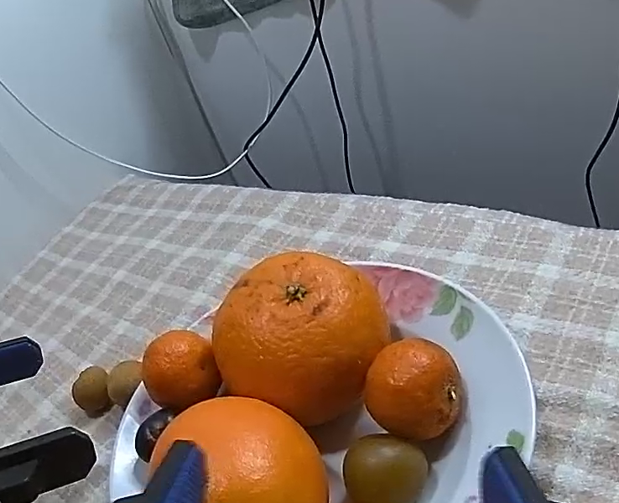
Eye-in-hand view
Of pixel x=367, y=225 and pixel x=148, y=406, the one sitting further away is pixel x=367, y=225.
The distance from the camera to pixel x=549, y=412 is 193 millimeters.
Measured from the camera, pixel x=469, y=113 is 442 millimeters away.
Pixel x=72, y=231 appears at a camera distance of 492 millimeters.
